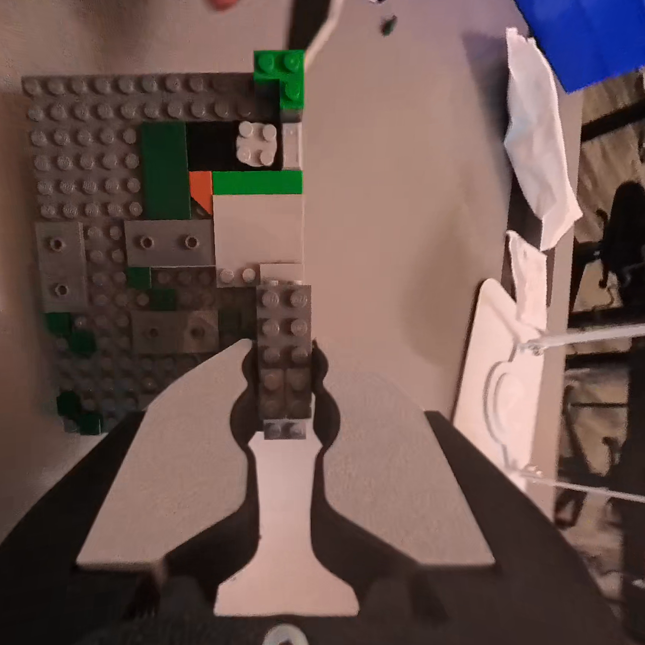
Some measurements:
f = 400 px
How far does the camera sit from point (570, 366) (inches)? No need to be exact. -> 75 inches
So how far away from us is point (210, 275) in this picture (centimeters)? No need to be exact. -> 15 centimeters
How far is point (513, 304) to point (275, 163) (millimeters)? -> 394 millimeters
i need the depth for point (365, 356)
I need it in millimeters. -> 297 millimeters
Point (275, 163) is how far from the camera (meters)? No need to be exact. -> 0.15 meters
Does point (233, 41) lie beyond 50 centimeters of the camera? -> No
